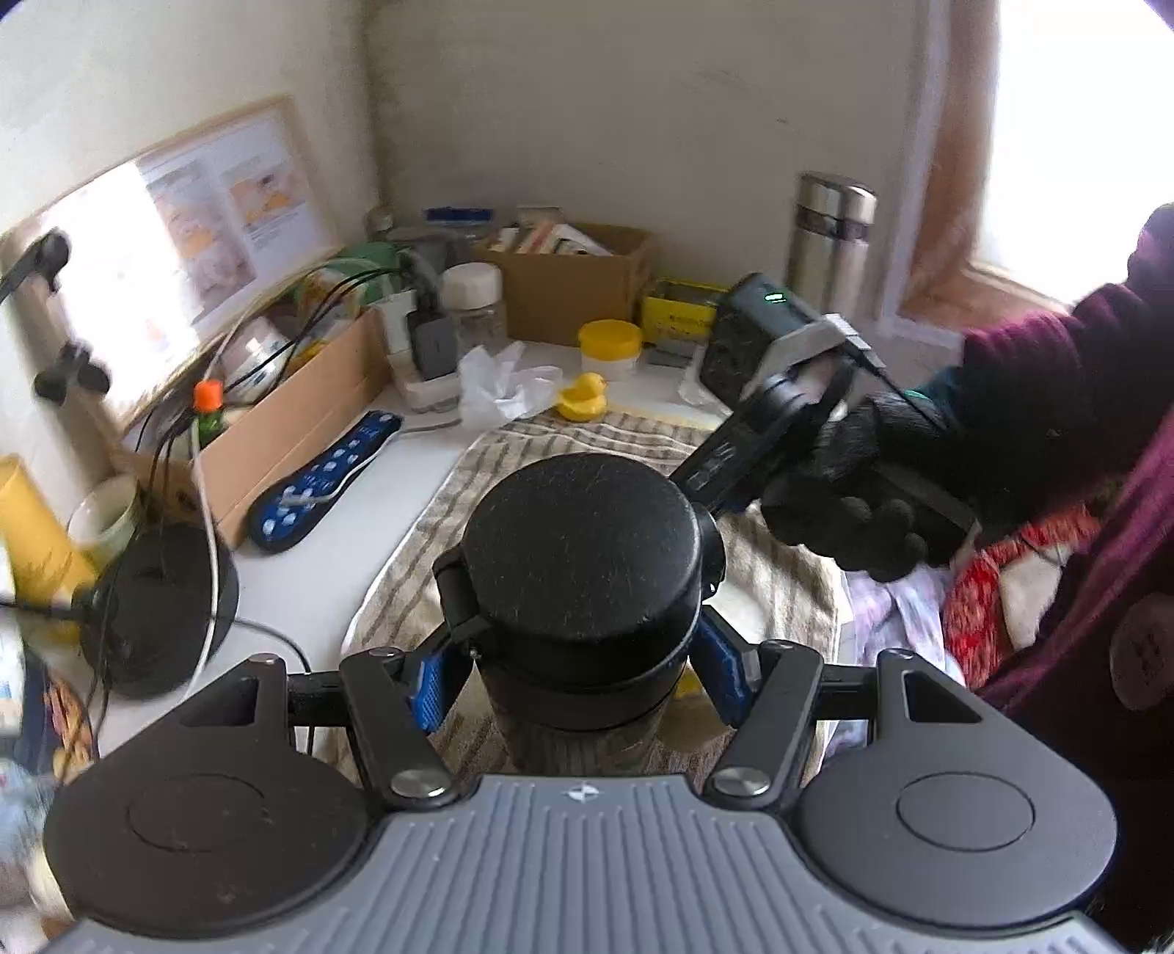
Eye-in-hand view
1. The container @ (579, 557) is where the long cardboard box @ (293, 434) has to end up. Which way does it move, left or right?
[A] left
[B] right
B
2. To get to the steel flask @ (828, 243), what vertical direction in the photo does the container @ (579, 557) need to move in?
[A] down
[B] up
B
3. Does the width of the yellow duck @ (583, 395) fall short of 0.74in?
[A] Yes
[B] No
B
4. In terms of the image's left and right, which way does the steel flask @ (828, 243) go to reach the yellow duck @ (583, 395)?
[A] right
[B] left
B
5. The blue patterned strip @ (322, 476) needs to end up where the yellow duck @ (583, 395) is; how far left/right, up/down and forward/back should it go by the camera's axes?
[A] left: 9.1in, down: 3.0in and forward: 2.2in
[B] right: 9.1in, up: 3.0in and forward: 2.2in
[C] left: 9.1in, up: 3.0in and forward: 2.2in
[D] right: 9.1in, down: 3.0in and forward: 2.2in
B
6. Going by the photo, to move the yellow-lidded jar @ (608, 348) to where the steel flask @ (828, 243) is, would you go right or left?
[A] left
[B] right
B
